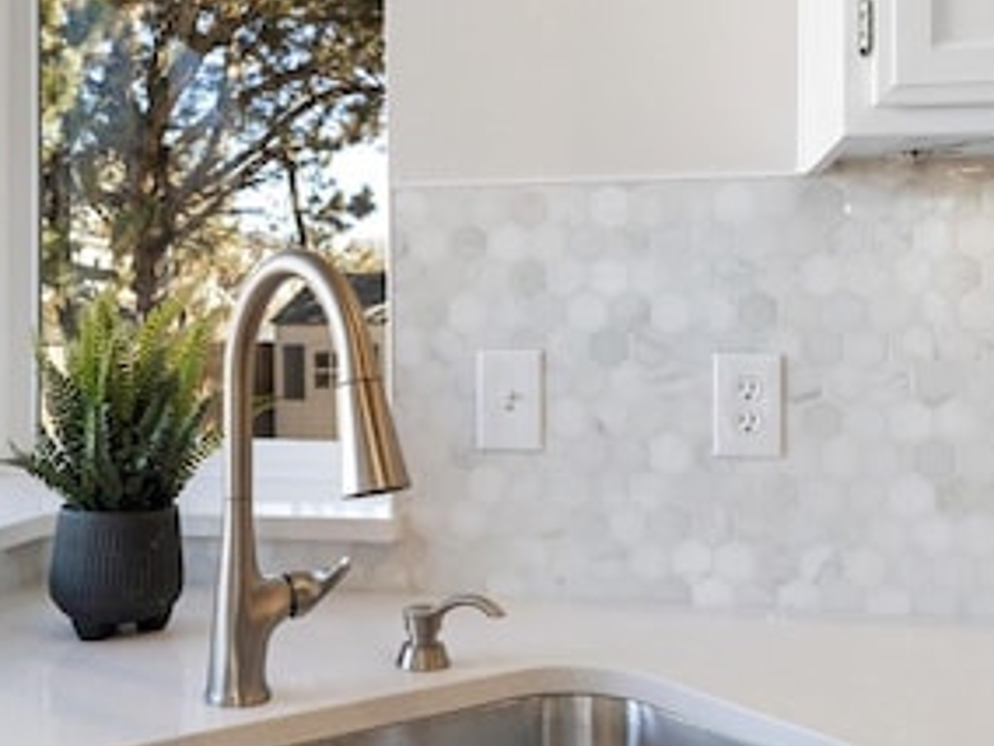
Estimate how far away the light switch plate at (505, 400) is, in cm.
151.8
